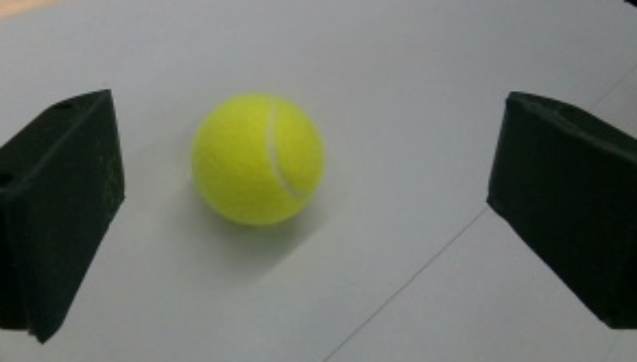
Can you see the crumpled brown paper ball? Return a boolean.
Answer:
false
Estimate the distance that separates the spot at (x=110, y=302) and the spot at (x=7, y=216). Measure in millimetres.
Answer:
~168 millimeters
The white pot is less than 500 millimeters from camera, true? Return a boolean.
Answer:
not visible
